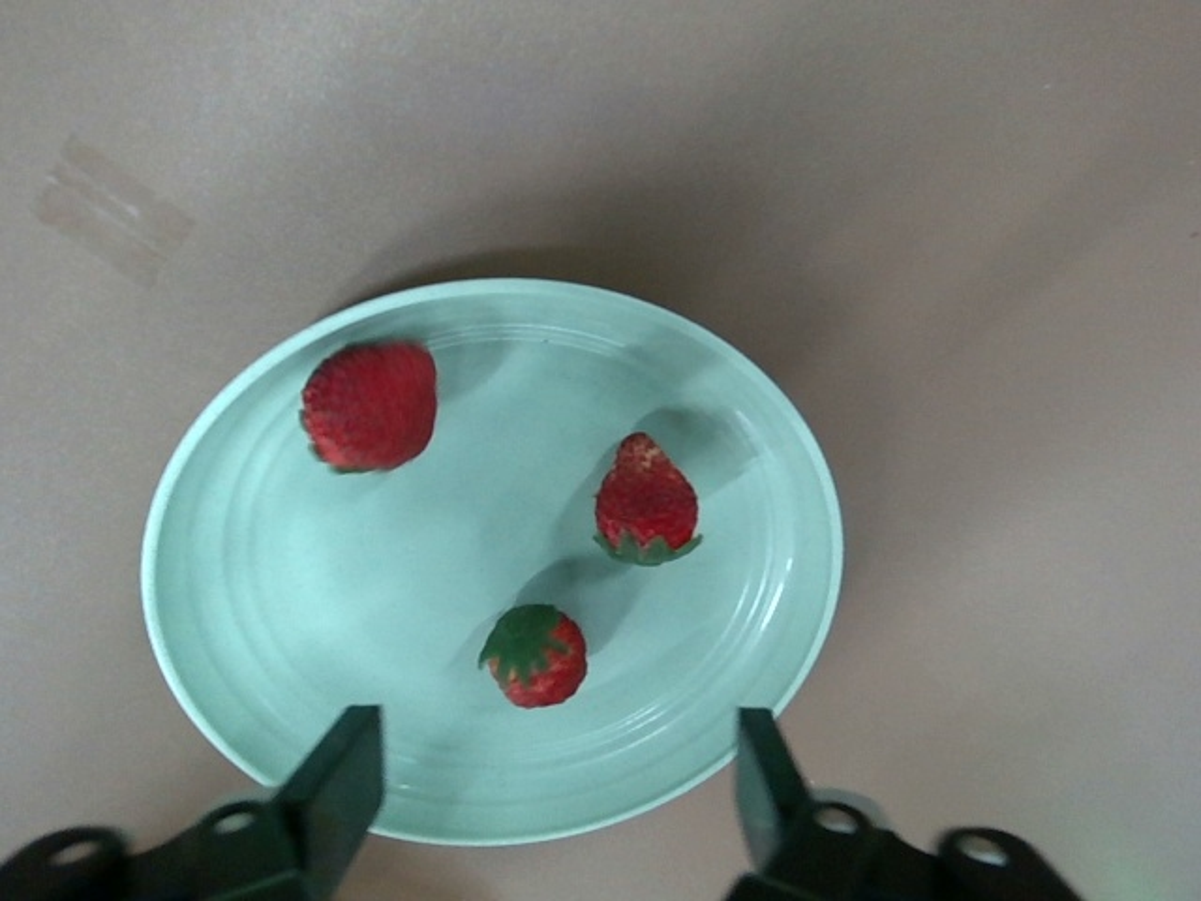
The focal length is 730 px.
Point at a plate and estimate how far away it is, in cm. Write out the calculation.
Position in the image: (207, 565)
Edge pixels: (141, 563), (841, 563)
Size in pixels = 841 − 141 = 700 px
Physical size ≈ 19.3 cm
Distance = focal length × physical size / size in pixels = 730 × 19.3 / 700 = 20.1 cm
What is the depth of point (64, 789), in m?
0.245
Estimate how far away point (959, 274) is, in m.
0.211
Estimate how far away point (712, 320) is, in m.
0.206
